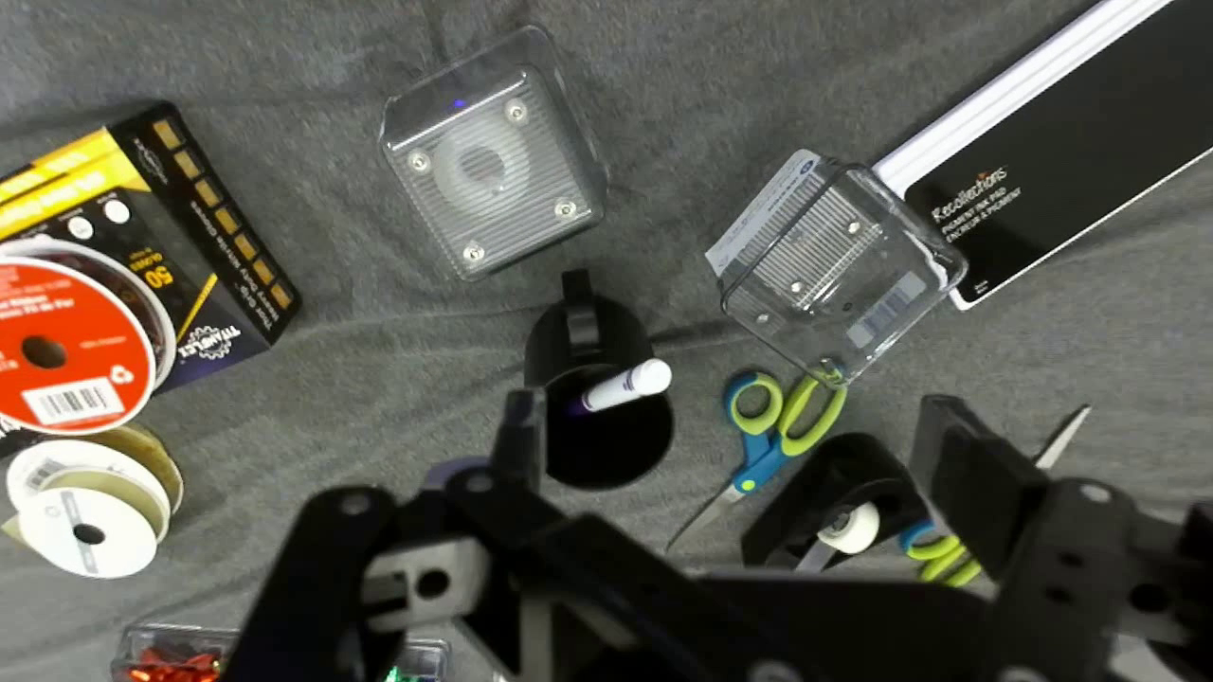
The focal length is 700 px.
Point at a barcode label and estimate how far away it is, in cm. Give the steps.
Pixel: (898, 296)
Edge pixels: (853, 343), (919, 277)
Apparent size = √((919 - 853)² + (343 - 277)²) = 93 px
Actual size ≈ 5.2 cm
Distance from the camera = focal length · actual size / apparent size = 700 · 5.2 / 93 = 39.1 cm
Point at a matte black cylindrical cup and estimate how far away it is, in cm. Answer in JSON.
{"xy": [588, 344], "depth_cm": 37.7}
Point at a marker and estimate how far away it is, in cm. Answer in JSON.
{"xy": [642, 382], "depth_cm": 34.2}
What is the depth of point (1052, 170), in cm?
42.0
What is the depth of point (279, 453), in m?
0.50
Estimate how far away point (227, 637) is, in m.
0.58
